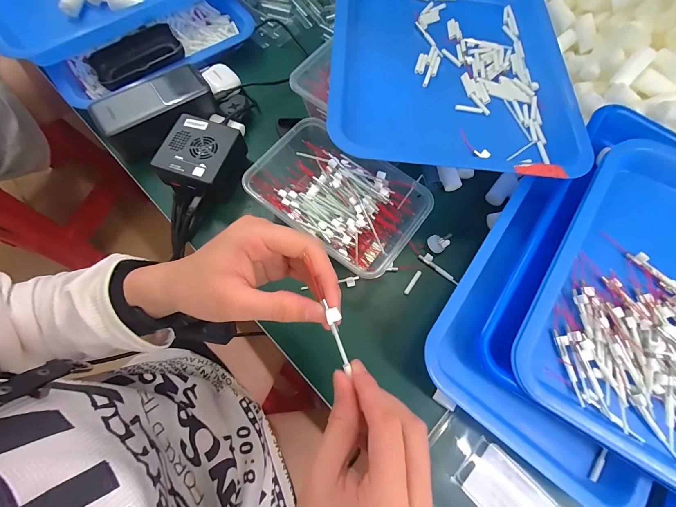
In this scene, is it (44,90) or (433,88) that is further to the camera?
(44,90)

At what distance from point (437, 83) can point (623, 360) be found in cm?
32.7

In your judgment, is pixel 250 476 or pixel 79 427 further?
pixel 250 476

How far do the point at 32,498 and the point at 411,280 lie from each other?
31.6 centimetres

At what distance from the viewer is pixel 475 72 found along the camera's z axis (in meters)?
0.371

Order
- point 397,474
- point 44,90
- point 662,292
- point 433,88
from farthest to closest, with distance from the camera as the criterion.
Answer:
point 44,90 > point 433,88 > point 662,292 > point 397,474

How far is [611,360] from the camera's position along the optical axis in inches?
10.54

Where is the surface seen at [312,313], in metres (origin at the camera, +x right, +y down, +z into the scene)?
(-0.015, 0.036, 0.187)

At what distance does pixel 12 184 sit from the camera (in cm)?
110.7

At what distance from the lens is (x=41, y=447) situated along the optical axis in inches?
7.02

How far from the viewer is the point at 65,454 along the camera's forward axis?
0.184m

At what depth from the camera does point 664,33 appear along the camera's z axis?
360mm

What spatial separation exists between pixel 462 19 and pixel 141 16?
416 mm

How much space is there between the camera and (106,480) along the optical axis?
193 mm

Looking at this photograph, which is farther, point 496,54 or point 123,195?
point 123,195

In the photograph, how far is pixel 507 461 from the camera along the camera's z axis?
0.285 metres

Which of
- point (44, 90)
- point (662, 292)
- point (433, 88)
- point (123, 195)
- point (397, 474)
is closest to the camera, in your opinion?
point (397, 474)

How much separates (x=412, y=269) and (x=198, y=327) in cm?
22.3

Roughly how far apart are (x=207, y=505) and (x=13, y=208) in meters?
0.964

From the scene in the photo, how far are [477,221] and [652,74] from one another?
0.803 ft

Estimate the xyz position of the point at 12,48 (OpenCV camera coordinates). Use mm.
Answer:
(-368, -232, 352)

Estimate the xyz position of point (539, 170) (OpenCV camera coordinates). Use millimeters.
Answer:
(189, -78, 292)

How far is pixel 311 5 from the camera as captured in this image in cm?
48.1
